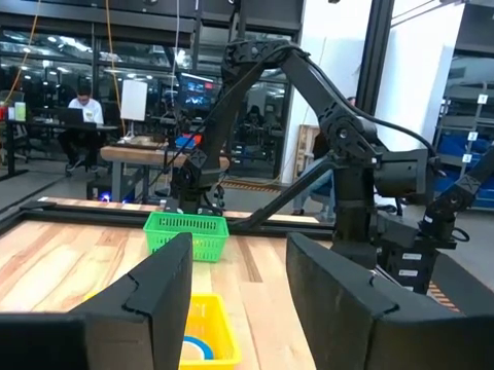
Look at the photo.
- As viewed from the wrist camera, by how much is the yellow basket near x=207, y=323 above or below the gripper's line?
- Down: 0.227 meters.
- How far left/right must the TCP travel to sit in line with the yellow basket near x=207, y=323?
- Left: 0.016 meters.
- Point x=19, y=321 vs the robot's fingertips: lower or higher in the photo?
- Lower.
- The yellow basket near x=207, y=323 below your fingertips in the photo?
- Yes.
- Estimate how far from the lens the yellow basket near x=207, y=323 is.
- About 0.391 meters.
